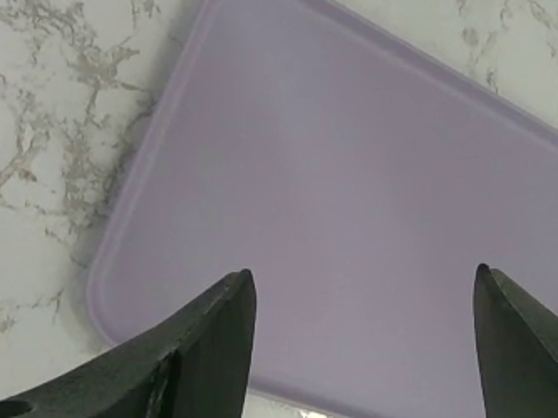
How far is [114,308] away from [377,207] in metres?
0.16

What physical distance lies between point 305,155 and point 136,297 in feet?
0.39

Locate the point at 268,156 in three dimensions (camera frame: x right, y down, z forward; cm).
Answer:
(-0.5, -2.9, 37.0)

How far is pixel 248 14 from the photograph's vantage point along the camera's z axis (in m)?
0.37

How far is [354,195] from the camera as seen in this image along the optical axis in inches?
15.20

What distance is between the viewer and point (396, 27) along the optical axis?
16.04 inches

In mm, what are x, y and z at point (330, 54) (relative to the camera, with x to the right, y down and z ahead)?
(31, -91, 388)

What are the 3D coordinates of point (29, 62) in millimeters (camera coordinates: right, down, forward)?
(-120, -71, 337)

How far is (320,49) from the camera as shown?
0.39m

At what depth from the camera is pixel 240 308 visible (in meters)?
0.14

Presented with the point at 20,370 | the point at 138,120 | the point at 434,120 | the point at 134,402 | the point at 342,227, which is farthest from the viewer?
the point at 434,120

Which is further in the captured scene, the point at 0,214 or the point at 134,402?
the point at 0,214

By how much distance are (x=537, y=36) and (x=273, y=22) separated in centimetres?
19.7

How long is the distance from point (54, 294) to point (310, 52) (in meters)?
0.19

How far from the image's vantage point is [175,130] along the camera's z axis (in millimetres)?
354

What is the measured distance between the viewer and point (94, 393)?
8.3 centimetres

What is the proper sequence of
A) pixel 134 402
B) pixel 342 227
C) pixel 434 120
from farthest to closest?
pixel 434 120, pixel 342 227, pixel 134 402

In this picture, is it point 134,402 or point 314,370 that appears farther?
point 314,370

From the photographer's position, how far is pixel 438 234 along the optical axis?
1.324 feet

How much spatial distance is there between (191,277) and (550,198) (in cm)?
25.0

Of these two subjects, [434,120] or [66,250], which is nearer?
[66,250]

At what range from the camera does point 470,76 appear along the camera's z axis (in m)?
0.42

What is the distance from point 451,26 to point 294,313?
0.699 feet
